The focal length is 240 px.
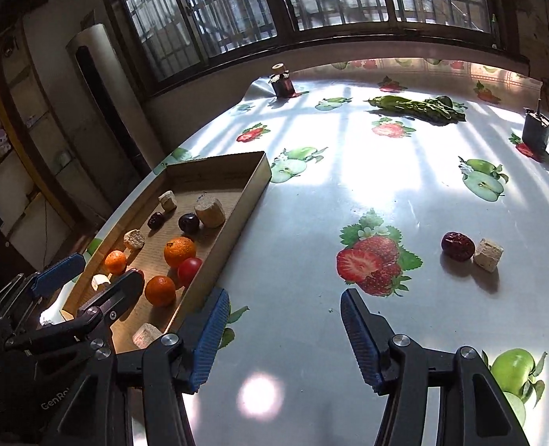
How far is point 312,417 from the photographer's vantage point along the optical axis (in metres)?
0.119

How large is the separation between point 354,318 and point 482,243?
149 millimetres

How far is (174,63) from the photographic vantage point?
1.542 m

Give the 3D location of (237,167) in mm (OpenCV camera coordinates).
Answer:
(-53, -78, 336)

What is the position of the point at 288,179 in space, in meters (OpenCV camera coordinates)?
(0.018, -0.057, 0.310)

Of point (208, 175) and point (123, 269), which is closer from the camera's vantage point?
point (123, 269)

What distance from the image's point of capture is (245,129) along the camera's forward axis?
50.0cm

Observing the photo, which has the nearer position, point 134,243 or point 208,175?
point 134,243

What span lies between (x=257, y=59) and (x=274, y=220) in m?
1.315

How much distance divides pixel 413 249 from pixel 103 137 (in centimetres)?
214.5

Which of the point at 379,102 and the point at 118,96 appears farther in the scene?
the point at 118,96

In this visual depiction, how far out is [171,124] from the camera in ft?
5.785

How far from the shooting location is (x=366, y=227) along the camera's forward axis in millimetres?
218

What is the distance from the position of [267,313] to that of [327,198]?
14.2 cm

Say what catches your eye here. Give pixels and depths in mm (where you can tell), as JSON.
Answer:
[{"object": "beige block", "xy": [488, 254], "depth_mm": 135}, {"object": "white cloth", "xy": [366, 178], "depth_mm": 267}, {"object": "red tomato", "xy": [189, 268], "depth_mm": 209}, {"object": "dark box", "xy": [536, 131]}, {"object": "small dark jar", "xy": [282, 84], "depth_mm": 586}, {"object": "shallow cardboard tray", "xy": [256, 186], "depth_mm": 284}]

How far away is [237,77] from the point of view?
1295 mm

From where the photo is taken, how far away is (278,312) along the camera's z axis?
0.184 m

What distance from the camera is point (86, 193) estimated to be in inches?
59.98
